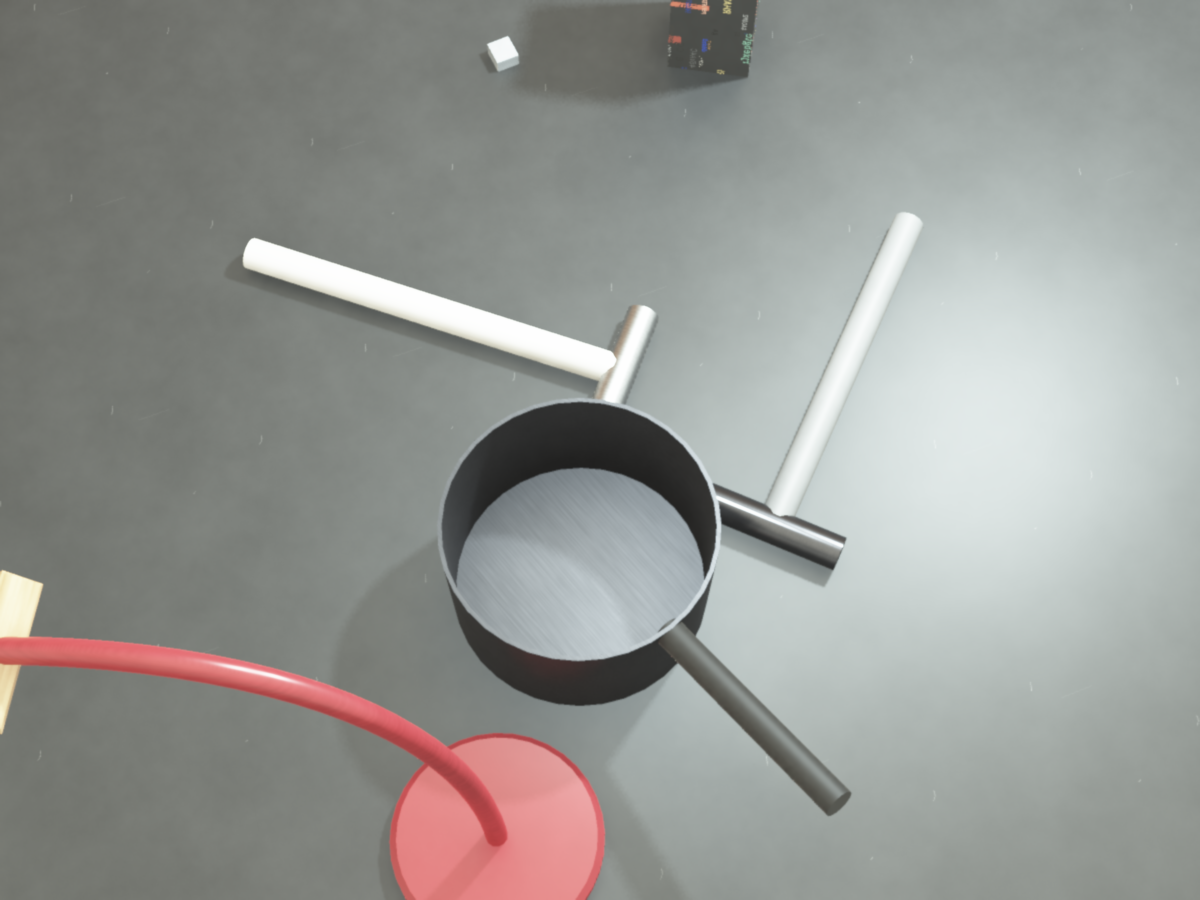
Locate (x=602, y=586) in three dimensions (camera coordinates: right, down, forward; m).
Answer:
(0.002, 0.103, 1.399)

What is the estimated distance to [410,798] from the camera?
131.7 cm

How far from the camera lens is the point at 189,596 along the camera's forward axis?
1400mm

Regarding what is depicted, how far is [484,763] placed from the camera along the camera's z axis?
132.7 cm

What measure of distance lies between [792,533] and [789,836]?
22.6 cm

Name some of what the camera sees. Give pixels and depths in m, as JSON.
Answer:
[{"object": "hammer", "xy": [824, 416], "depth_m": 1.436}]

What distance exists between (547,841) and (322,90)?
26.99 inches

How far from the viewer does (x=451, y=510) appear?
1337 mm

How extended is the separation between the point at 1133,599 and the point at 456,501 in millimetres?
517

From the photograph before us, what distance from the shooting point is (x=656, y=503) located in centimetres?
142.8

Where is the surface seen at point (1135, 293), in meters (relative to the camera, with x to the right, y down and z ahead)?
(0.438, -0.128, 1.511)

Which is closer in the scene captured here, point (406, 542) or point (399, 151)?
point (406, 542)

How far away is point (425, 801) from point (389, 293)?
1.356 ft

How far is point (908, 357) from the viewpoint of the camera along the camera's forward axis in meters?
1.486

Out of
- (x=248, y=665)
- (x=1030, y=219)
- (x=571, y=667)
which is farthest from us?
(x=1030, y=219)

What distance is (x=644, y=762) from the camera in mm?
1346

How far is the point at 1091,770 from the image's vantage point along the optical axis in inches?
52.92

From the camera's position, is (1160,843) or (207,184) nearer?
(1160,843)
